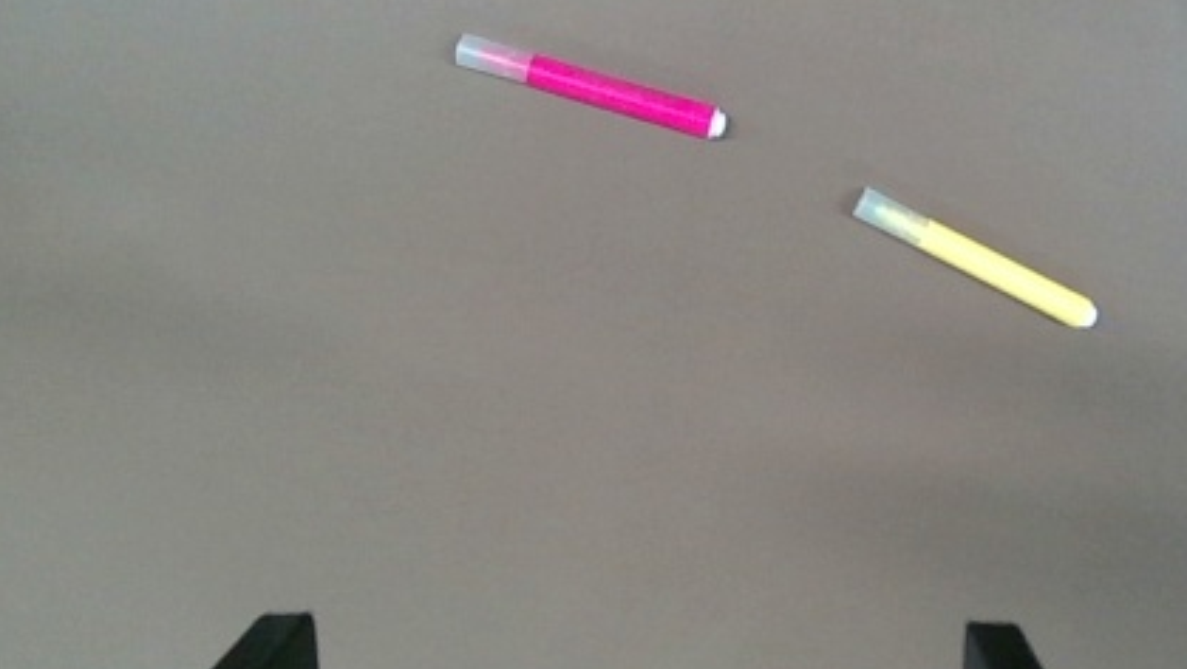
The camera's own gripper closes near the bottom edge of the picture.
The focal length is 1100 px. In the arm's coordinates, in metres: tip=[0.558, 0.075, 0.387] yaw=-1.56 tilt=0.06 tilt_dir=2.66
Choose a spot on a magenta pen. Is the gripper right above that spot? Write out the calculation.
Magenta pen: pixel (675, 111)
Spot straight below the gripper: (715, 242)
Offset right in the picture ≈ -0.018 m
Offset up in the picture ≈ 0.065 m
Picture right, in the arm's axes = (cos(yaw), sin(yaw)) = (cos(-1.56), sin(-1.56)) = (0.011, -1.000)
Picture up, in the arm's axes = (-sin(yaw), cos(yaw)) = (1.000, 0.011)
Move = offset right × picture right + offset up × picture up = -0.018 × (0.011, -1.000) + 0.065 × (1.000, 0.011) = (0.065, 0.019) m
Target = tip + move = (0.558, 0.075) + (0.065, 0.019) = (0.623, 0.094) m
Length of the move = √(0.065² + 0.019²) = 0.068 m
Lined up (within 0.02 m)? 0.068 ≥ 0.02, so no
